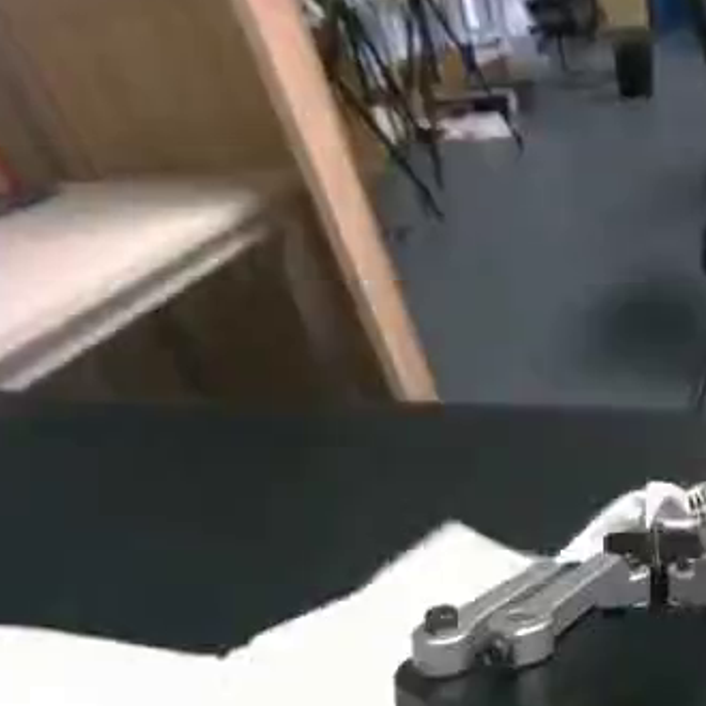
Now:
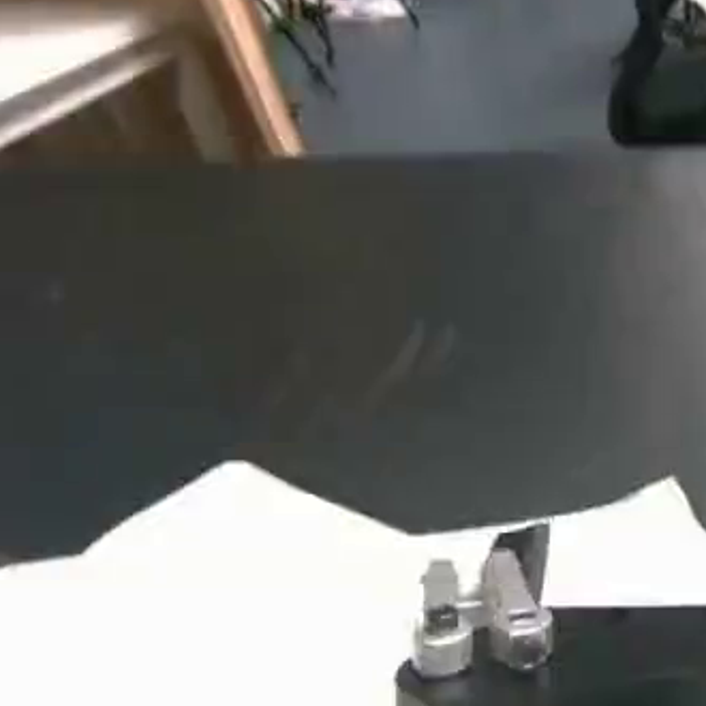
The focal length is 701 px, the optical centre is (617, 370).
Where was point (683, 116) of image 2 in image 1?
out of view
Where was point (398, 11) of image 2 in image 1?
[506, 132]
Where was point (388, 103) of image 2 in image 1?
[491, 225]
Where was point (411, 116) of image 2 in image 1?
[512, 237]
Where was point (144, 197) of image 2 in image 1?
[191, 463]
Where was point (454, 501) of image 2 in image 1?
out of view
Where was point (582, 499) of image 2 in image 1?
out of view
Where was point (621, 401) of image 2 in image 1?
out of view
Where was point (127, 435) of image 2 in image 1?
out of view
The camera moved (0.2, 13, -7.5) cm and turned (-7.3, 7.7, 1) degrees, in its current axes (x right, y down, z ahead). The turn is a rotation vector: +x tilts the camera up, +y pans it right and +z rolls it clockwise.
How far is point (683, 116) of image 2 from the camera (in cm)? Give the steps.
In image 1: out of view, so can't triangulate
Estimated depth ≈ 142.3 cm
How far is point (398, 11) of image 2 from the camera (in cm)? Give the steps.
In image 1: (506, 132)
Lens distortion: small
Corrected for the turn = (506, 132) rotated by (7.3, -7.7, -1) degrees = (392, 20)
Parallax in y = 20 − 11 = 9 px, too small to triangulate
Estimated depth ≈ 425.4 cm
